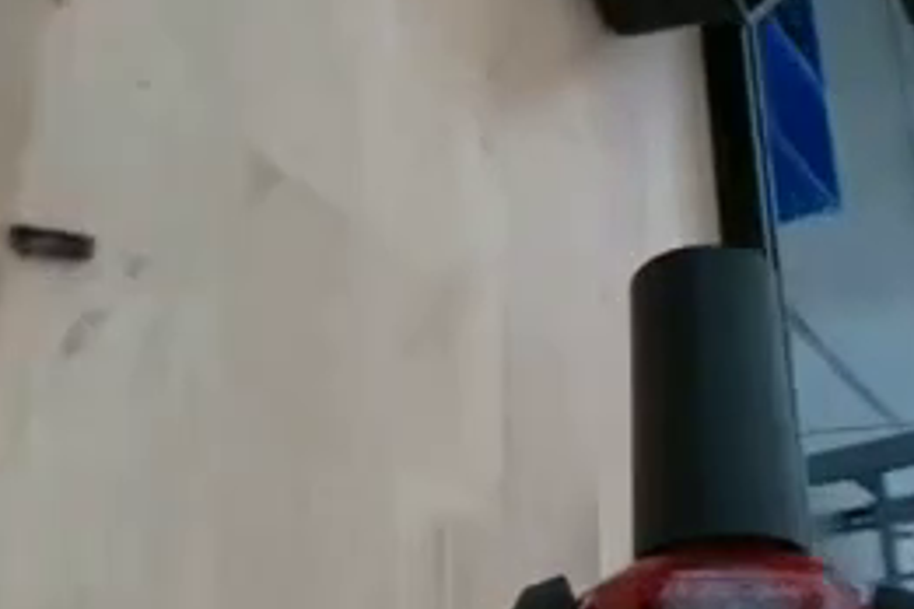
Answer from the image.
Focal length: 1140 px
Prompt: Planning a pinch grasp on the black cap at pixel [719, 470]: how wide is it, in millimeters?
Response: It measures about 15 millimeters.

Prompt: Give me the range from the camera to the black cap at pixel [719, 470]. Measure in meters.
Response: The depth is 0.103 meters.

